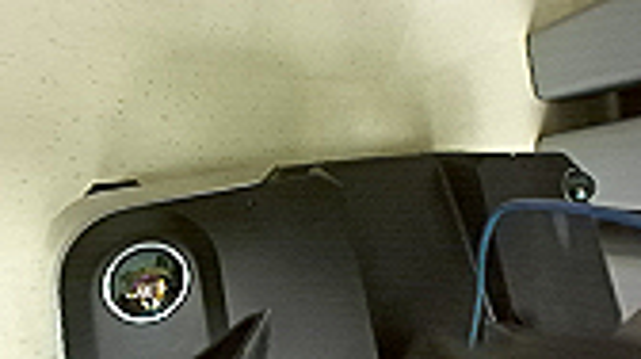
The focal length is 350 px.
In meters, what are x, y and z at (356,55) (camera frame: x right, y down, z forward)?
(0.074, -0.252, 0.703)

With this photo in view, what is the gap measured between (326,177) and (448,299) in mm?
209

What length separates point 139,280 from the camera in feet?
0.748

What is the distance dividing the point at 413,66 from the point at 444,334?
1.911 ft

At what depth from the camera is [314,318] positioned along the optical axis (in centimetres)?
29.3

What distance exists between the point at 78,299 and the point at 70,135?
1.067ft

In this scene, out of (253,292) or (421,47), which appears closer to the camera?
(253,292)

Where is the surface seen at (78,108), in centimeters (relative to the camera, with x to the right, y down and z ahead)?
(-32.6, -9.5, 46.7)

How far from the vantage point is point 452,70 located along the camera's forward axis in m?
0.829

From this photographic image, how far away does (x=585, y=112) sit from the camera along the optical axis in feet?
3.608

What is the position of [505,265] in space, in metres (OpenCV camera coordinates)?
(0.215, 0.100, 0.402)

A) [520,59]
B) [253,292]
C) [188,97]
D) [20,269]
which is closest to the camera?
[253,292]

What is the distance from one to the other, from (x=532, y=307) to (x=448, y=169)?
0.188m

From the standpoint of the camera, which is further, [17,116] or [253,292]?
[17,116]

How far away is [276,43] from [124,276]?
50.3cm

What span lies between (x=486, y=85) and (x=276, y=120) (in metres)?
0.588

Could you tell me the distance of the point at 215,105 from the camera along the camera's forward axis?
21.89 inches

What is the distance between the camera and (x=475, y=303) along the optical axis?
408 millimetres

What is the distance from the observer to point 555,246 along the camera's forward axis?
1.489 feet

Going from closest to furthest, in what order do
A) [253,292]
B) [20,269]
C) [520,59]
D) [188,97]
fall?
[253,292] < [20,269] < [188,97] < [520,59]

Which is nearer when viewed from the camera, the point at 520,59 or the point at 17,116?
the point at 17,116

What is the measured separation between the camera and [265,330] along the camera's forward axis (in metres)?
0.121

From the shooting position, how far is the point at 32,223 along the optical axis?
434 millimetres
